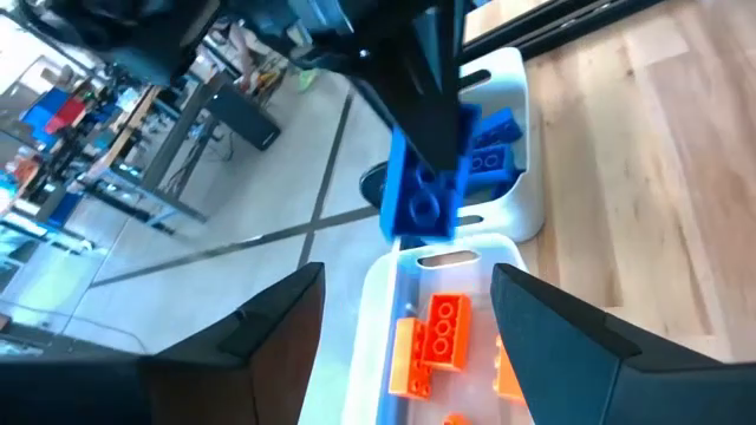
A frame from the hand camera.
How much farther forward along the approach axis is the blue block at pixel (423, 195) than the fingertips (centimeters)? The blue block at pixel (423, 195): 5.9 centimeters.
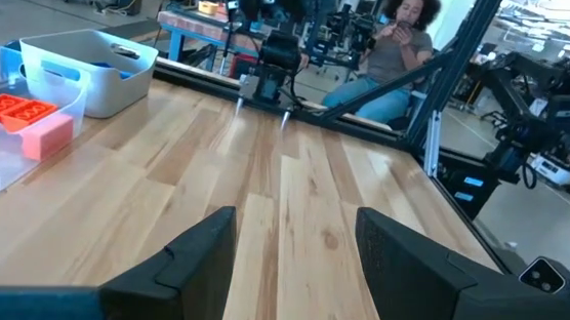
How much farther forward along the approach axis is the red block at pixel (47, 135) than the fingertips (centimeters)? The red block at pixel (47, 135): 25.6 centimeters.
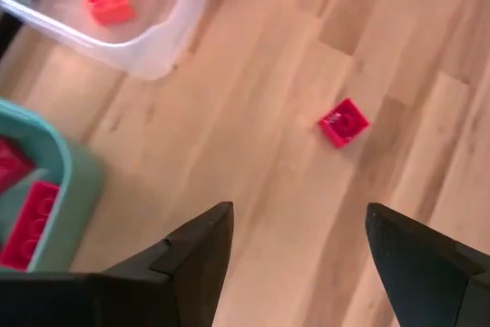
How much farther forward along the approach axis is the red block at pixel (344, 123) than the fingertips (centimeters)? The red block at pixel (344, 123): 16.4 centimeters.
